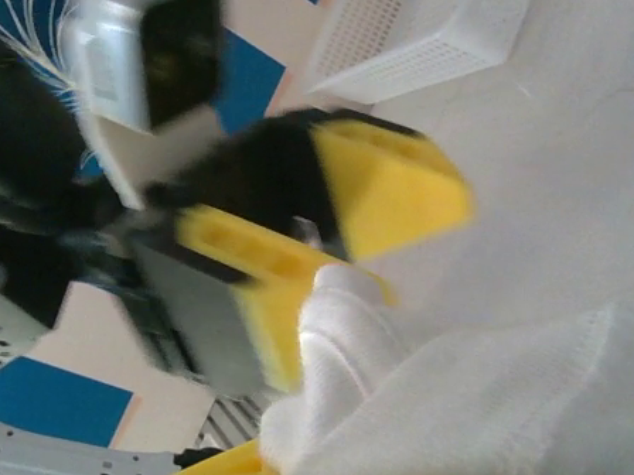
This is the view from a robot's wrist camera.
### Would you say the spot at [415, 167] or the spot at [507, 57] is farther from the camera? Answer in a sentence.
Seen from the camera, of the spot at [415, 167] and the spot at [507, 57] the further one is the spot at [507, 57].

### From this vantage point, how far off is the spot at [286, 197]? Answer in a sentence.
In this image, the depth of the spot at [286, 197] is roughly 0.233 m.

### Depth reading at the spot at [99, 202]? Answer in a sentence.
Along the camera's viewing axis, the spot at [99, 202] is 0.235 m out.

### Let me know whether the spot at [24, 331] is farther from the camera than 0.5 m.
No

### how far away is the spot at [104, 434] from the camera in this shot
Answer in a sentence.
The z-distance from the camera to the spot at [104, 434] is 0.767 m.

### Need depth of the spot at [91, 375] from the camera. Answer in a sentence.
Measured from the camera, the spot at [91, 375] is 0.752 m away.

### I need the actual distance from the spot at [286, 197] to the spot at [415, 167], not the on-screen one. Answer in a sentence.
Going straight from the spot at [286, 197] to the spot at [415, 167] covers 0.061 m.

